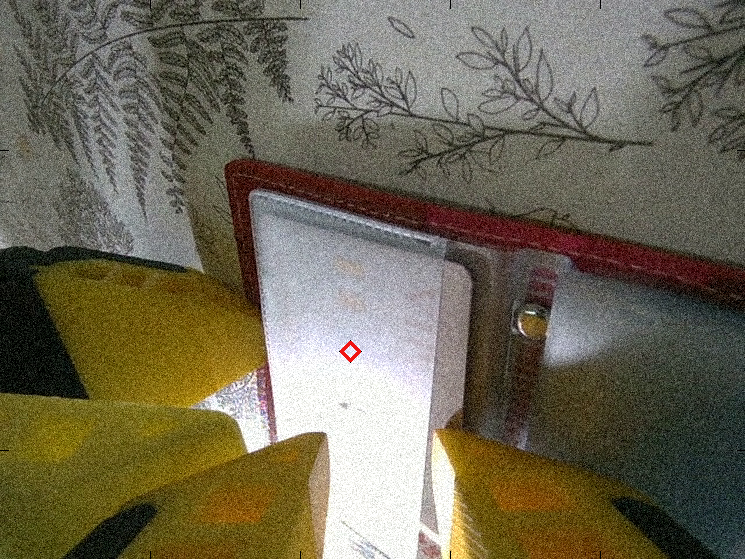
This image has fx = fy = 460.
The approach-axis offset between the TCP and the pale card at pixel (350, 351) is 1.7 cm.
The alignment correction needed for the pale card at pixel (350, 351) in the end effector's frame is 0.7 cm to the left and 1.4 cm up.
